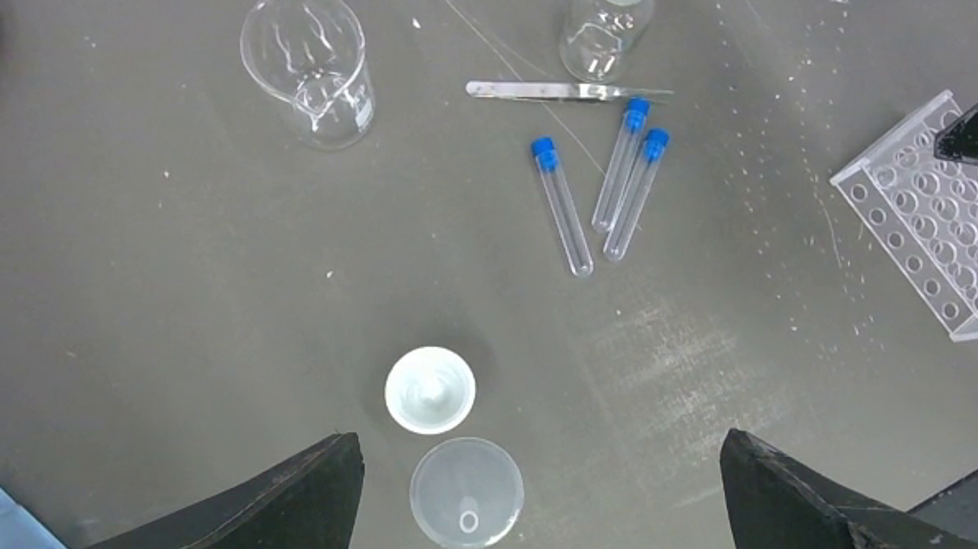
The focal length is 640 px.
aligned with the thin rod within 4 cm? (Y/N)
N
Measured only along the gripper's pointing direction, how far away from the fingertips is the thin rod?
About 29.7 cm along the axis.
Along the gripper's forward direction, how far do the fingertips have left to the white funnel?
Approximately 12.9 cm.
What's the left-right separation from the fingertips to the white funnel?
Looks like 5.7 cm left.
